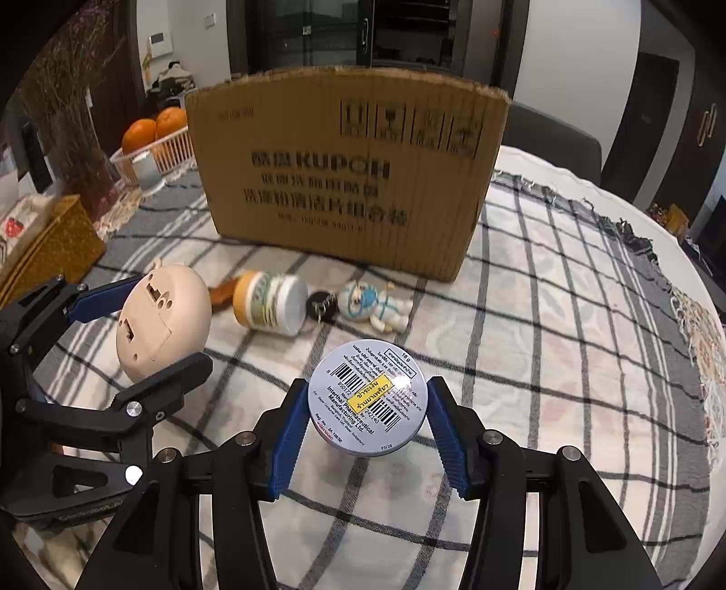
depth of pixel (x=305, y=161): 6.5 in.
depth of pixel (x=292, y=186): 7.2 in.
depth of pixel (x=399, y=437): 3.9 in.
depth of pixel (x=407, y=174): 6.1 in.
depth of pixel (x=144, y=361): 3.9 in.
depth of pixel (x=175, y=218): 11.2 in.
